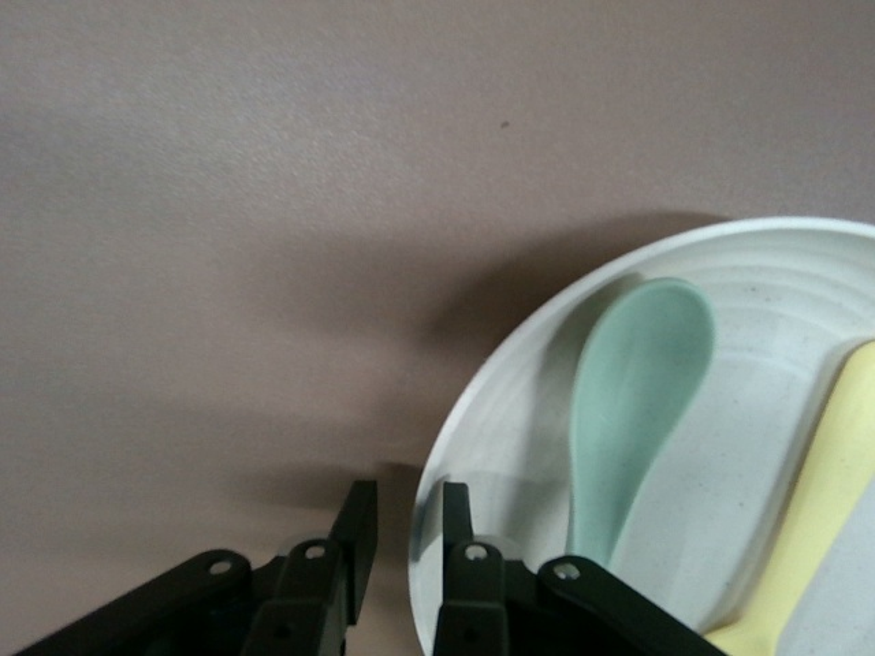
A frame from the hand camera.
Compute the depth of the spoon at (x=645, y=358) in camera coordinates. Use centimetres. Answer in JSON.
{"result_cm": 15.2}
Give me the direct distance from the plate at (x=788, y=280) to the spoon at (x=645, y=358). Use centimetres. Answer in JSON.
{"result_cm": 4.8}
If you measured the spoon at (x=645, y=358) with a tape, what would you get along its longest side? Use centimetres. Answer in JSON.
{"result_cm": 7.2}
How far away does the plate sit from the point where this was shot? Use centimetres. Answer in JSON.
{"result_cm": 15.4}
